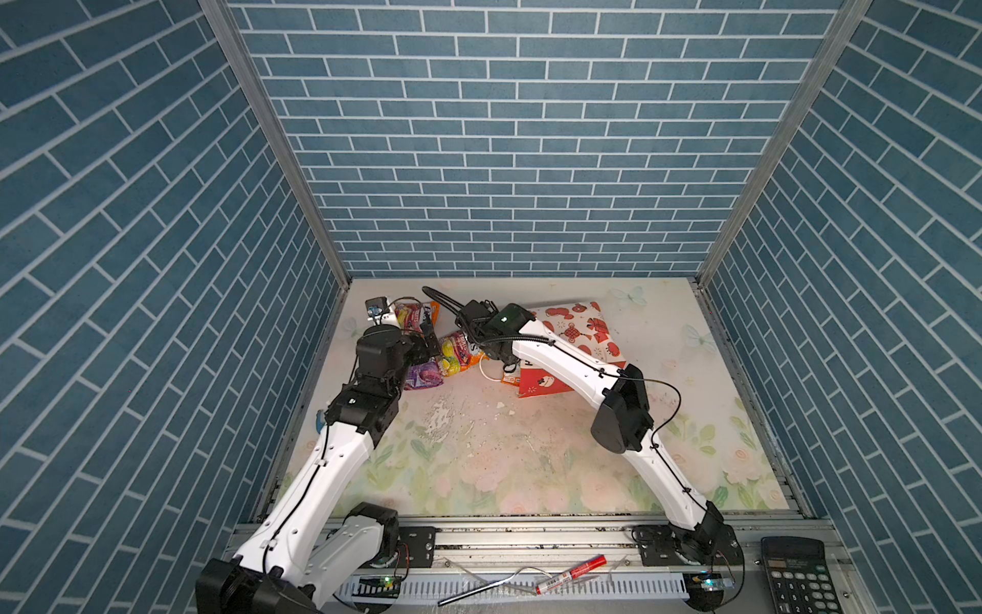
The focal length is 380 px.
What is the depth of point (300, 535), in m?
0.419
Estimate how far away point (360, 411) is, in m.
0.538
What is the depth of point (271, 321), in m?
0.894
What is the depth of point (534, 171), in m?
0.992
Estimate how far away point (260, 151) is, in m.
0.879
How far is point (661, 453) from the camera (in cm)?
63.4
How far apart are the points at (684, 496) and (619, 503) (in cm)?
20.8
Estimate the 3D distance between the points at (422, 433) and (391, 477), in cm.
11.4
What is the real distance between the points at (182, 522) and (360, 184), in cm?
81.8
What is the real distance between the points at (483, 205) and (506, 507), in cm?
77.5
